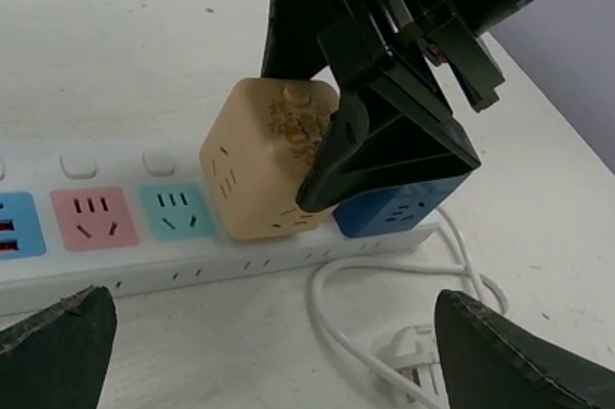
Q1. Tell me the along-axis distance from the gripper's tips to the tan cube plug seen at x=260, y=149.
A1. Estimated 0.107 meters.

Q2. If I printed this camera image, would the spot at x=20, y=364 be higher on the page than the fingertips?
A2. No.

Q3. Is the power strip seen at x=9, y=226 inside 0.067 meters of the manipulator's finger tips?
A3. No

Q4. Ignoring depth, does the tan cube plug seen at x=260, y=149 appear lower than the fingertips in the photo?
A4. No.

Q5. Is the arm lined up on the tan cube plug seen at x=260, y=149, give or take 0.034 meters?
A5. No

